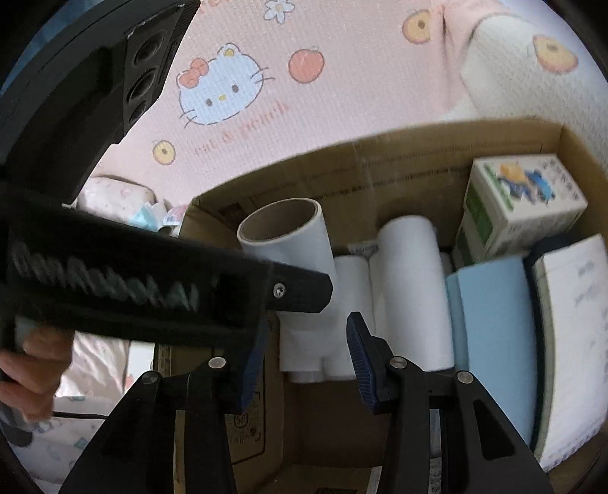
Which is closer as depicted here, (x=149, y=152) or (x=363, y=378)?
(x=363, y=378)

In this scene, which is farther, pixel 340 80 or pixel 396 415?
pixel 340 80

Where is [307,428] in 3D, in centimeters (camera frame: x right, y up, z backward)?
(0.4, -20.2, -21.6)

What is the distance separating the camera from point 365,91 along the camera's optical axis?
310mm

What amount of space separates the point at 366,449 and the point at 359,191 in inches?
10.02

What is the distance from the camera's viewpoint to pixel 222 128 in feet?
1.307

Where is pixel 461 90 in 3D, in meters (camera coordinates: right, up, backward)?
(0.235, 0.244, -0.219)

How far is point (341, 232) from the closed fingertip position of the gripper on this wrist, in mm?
71

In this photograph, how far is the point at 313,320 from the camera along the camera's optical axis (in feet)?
0.451

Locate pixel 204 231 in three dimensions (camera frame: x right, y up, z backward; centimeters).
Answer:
(-7.7, 1.8, -16.9)

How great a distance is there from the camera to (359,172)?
125 mm

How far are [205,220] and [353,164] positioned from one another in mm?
116

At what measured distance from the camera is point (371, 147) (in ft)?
0.362

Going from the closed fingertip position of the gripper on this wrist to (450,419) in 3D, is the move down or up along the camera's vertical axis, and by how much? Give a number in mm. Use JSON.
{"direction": "down", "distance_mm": 19}

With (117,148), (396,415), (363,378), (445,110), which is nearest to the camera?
(396,415)

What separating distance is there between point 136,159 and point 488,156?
2.218ft

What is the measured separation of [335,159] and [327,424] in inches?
10.20

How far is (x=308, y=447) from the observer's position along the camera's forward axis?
204mm

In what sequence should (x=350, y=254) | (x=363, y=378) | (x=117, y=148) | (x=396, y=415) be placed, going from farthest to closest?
(x=117, y=148) → (x=350, y=254) → (x=363, y=378) → (x=396, y=415)

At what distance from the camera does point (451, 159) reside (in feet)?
0.349

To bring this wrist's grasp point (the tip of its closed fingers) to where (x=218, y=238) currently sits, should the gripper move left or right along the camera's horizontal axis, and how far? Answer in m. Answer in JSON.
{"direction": "left", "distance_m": 0.070}

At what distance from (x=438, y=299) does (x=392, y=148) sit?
0.090 meters

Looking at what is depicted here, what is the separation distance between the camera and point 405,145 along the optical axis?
10.6cm

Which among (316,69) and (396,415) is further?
(316,69)

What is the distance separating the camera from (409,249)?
0.137 m

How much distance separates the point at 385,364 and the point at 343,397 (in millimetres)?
181

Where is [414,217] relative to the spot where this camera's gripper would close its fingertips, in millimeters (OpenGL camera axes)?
(74, 61, -14)
